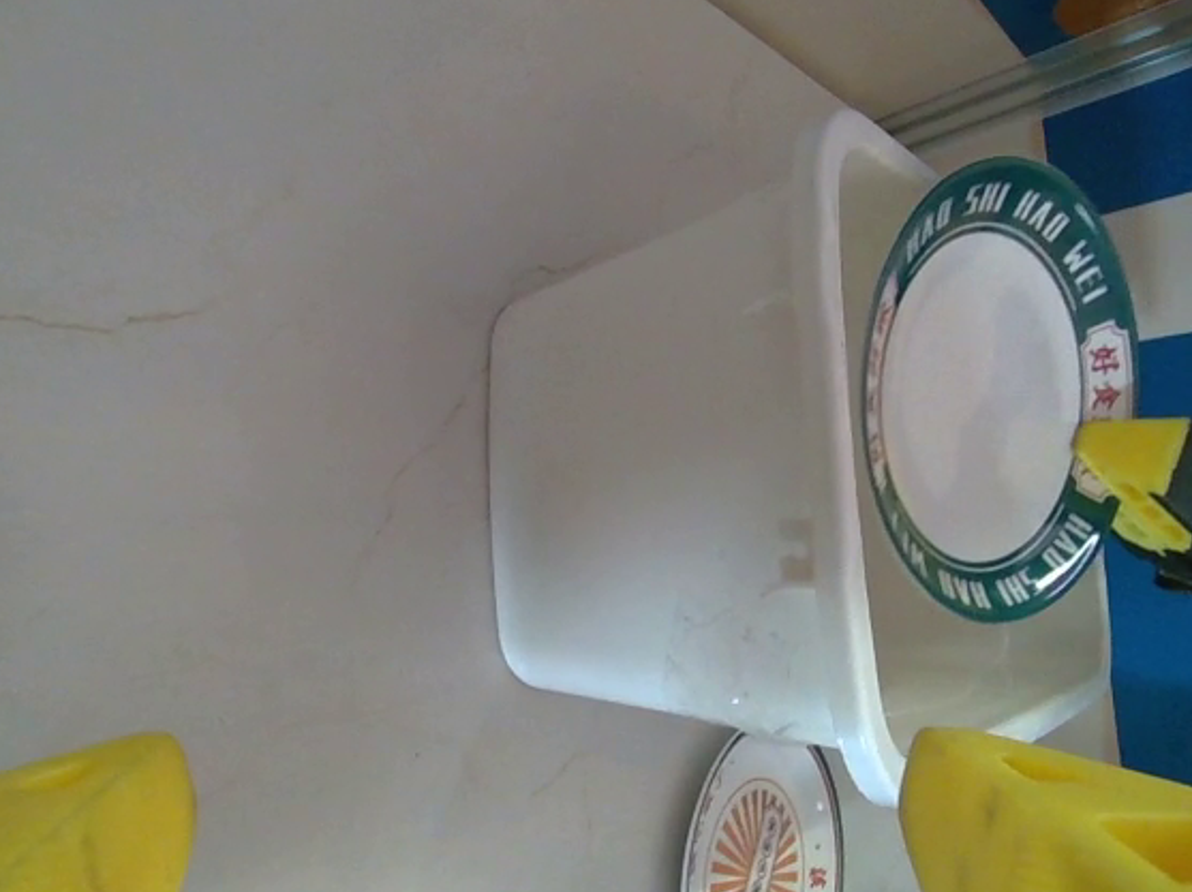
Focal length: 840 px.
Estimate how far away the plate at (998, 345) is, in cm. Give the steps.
True size ≈ 18.0 cm
Edges: (1000, 159), (1000, 621)
Size in the image = 621 - 159 = 462 px
Depth = focal length * true size / size in the image = 840 * 18.0 / 462 = 32.7 cm
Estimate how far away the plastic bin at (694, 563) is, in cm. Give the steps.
True size ≈ 21.1 cm
Edges: (646, 246), (884, 802)
Size in the image = sqrt((884 - 646)^2 + (802 - 246)^2) = 605 px
Depth = focal length * true size / size in the image = 840 * 21.1 / 605 = 29.3 cm
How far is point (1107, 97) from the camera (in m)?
0.699
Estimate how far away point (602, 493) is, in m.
0.326
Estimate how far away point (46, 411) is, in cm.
25.8
